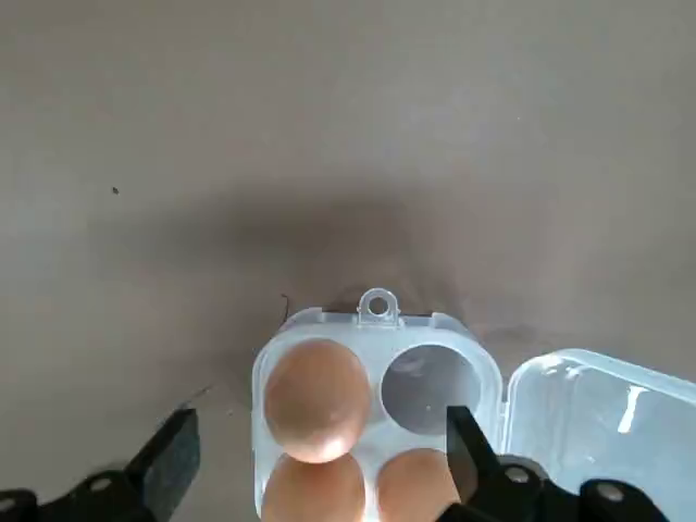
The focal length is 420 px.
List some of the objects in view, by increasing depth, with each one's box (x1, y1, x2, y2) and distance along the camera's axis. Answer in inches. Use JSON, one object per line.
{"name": "brown egg", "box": [264, 339, 371, 463], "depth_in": 6.1}
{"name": "brown egg", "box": [261, 455, 365, 522], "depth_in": 6.5}
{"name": "brown egg", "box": [376, 448, 460, 522], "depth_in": 6.6}
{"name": "clear plastic egg carton", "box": [252, 288, 502, 521], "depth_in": 7.2}

